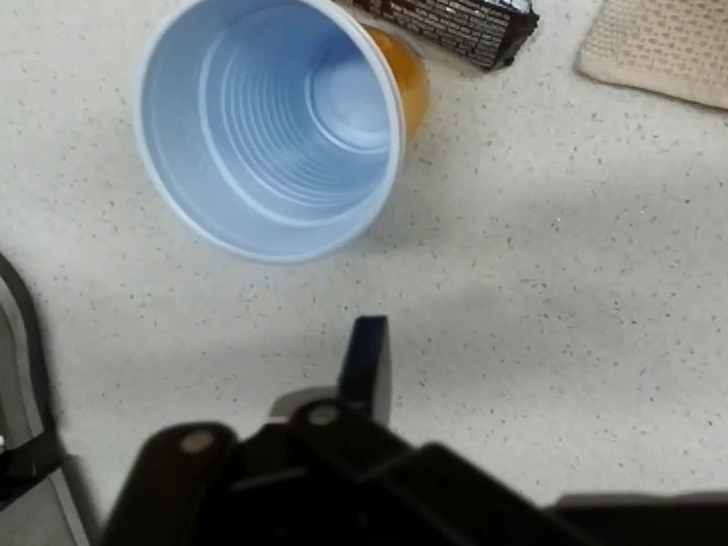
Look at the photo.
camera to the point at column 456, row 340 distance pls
approximately 15.1 in
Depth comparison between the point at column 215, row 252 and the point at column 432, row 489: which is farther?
the point at column 215, row 252
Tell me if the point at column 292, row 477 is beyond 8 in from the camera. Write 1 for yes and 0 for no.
0
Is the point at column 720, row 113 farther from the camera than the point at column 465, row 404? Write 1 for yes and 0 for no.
0
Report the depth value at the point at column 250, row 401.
approximately 17.1 in
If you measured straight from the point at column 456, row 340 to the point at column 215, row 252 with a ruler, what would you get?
approximately 5.5 in
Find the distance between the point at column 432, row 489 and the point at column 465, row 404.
approximately 12.2 in
